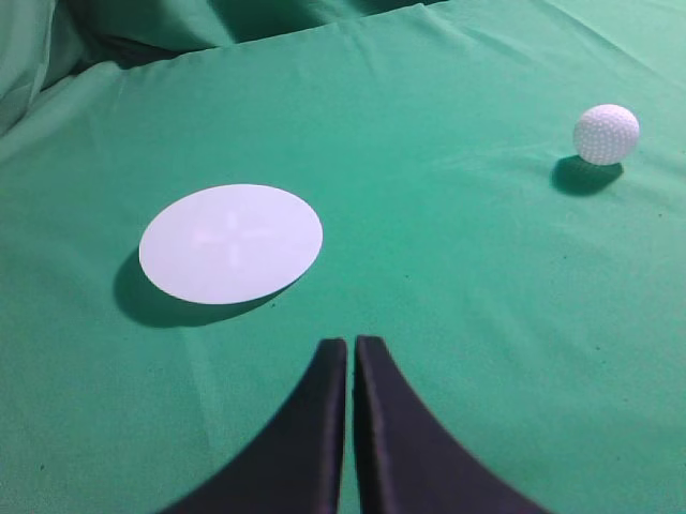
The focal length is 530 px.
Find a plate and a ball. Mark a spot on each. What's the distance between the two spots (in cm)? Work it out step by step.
Plate: at (230, 244), depth: about 34.8 cm
Ball: at (606, 135), depth: about 34.4 cm
Difference across the image: about 25.4 cm
Depth difference = 34.8 - 34.4 = 0.4 cm
Total distance = sqrt(difference across the image^2 + depth difference^2) = sqrt(25.4^2 + 0.4^2) = 25.4 cm
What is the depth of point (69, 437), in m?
0.263
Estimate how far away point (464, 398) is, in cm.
24.8
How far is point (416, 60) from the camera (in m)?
0.550
